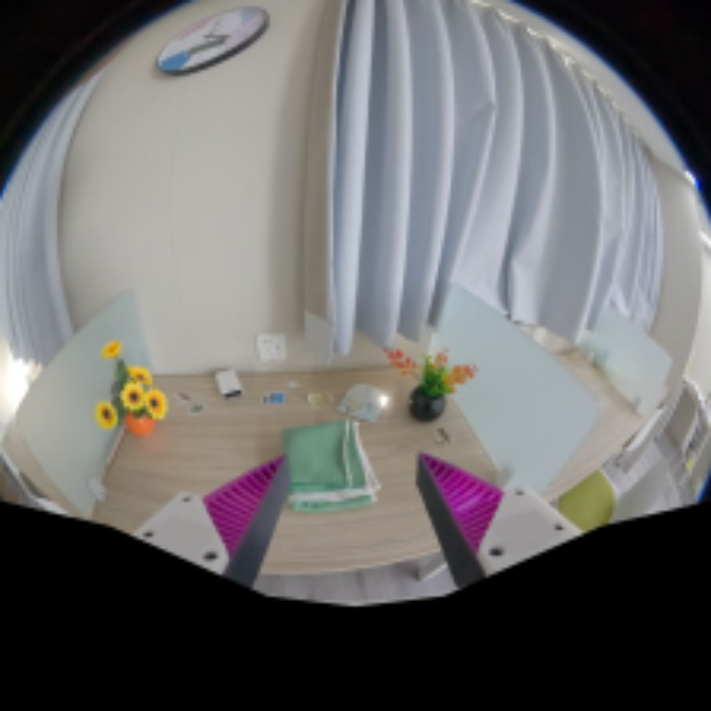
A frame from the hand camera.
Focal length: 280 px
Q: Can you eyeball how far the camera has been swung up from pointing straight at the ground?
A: About 58 deg
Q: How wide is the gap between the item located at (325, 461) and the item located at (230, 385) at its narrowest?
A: About 0.23 m
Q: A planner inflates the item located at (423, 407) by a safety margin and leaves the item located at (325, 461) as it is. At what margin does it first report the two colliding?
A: About 0.18 m
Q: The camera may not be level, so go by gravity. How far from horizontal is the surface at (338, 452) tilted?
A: About 3 deg
